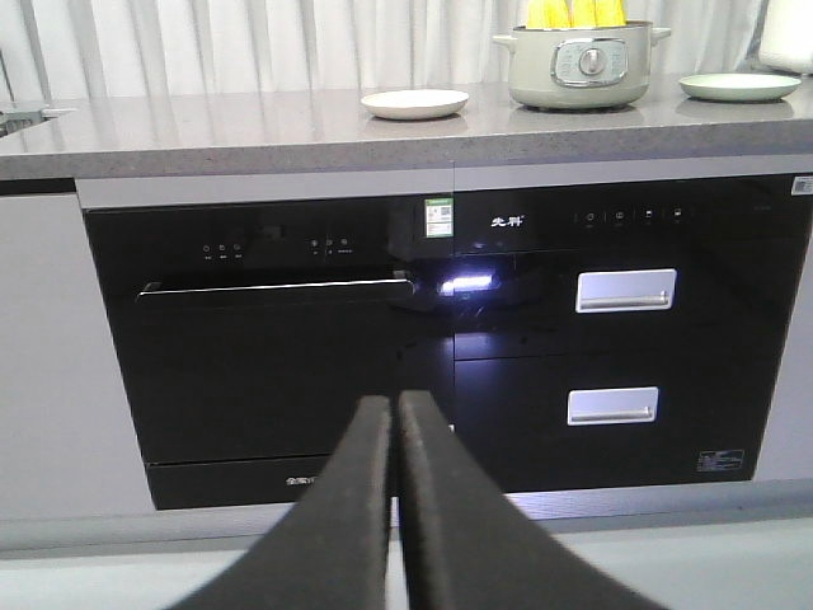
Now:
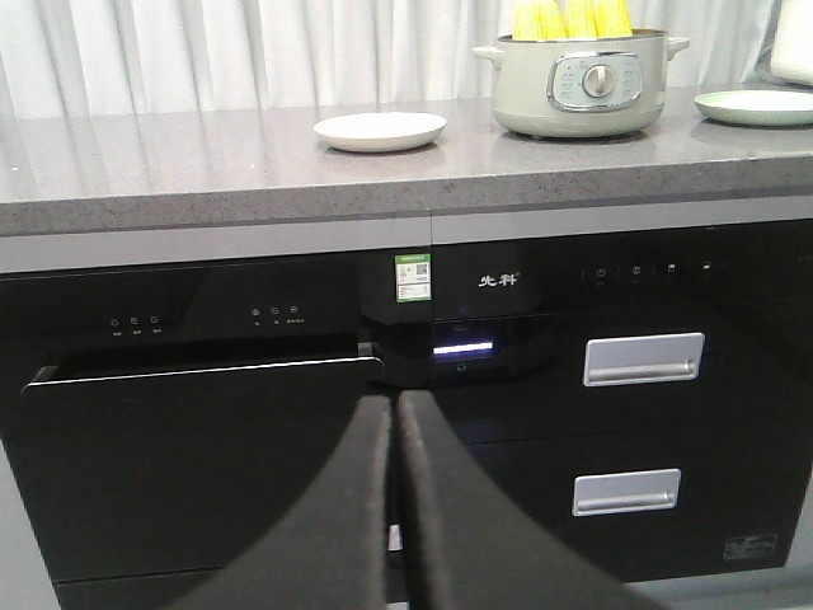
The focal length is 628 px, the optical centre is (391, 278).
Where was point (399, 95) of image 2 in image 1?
[431, 80]
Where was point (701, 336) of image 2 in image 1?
[674, 272]
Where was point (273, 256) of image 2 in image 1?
[329, 198]
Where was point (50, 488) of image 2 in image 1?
[149, 383]
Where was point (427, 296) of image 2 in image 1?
[449, 233]
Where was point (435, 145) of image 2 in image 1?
[459, 115]
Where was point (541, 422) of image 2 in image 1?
[541, 343]
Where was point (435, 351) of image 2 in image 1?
[455, 279]
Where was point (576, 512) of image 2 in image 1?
[569, 422]
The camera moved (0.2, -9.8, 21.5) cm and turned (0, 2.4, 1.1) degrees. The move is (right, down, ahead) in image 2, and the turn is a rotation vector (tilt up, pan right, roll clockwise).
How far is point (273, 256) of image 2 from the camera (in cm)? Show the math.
In image 1: (329, 198)
Lens distortion: small
Without the rotation = (329, 198) rotated by (0, -2.4, -1.1) degrees = (301, 199)
Disparity in y = 199 - 256 = -57 px
Pixels from centre = 199 - 278 = -79 px
Depth = (focal length * move down - pixels from centre * move ahead) / disparity = (628 * (-9.8) - (-79) * 21.5) / (-57) = (-6154.4 - (-1698.5)) / (-57) = -4455.9 / (-57) = 78.2 cm
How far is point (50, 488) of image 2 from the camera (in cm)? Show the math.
In image 1: (149, 383)
Lens distortion: small
Without the rotation = (149, 383) rotated by (0, -2.4, -1.1) degrees = (120, 390)
Disparity in y = 390 - 488 = -98 px
Pixels from centre = 390 - 278 = 112 px
Depth = (focal length * move down - pixels from centre * move ahead) / disparity = (628 * (-9.8) - 112 * 21.5) / (-98) = (-6154.4 - 2408) / (-98) = -8562.4 / (-98) = 87.4 cm
